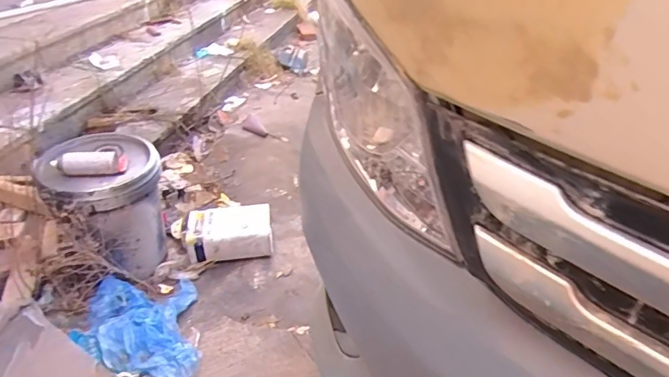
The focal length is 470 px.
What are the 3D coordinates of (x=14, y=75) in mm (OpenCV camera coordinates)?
(-1426, -503, 2114)

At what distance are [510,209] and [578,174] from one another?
5.2 cm

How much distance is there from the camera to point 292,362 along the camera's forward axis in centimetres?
120.5

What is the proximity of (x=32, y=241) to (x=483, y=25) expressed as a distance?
1.52 metres

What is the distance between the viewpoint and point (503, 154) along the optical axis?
0.33m

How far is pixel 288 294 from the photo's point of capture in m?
1.45

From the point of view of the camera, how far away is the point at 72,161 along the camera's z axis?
1351mm

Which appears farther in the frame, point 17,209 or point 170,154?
point 170,154

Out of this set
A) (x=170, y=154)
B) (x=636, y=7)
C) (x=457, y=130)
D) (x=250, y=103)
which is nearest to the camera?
(x=636, y=7)

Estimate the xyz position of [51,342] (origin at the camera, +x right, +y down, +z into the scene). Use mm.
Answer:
(-657, 357, 1100)

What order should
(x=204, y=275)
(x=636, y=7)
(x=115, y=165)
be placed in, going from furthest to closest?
(x=204, y=275) > (x=115, y=165) > (x=636, y=7)

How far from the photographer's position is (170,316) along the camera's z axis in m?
1.30

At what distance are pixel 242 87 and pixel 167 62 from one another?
1.425 ft

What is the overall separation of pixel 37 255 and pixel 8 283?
0.10 meters

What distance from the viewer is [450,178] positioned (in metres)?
0.39

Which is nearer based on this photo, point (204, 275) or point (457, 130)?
point (457, 130)

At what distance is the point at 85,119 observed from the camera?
7.167 feet

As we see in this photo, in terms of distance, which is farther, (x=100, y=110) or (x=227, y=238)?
(x=100, y=110)

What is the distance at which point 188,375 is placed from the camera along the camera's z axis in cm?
117.0

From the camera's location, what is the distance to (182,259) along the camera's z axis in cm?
153.6

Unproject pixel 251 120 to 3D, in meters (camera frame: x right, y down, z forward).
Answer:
(-0.415, -0.339, 2.371)

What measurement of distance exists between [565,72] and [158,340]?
4.033 feet

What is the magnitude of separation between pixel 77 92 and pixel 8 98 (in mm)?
269
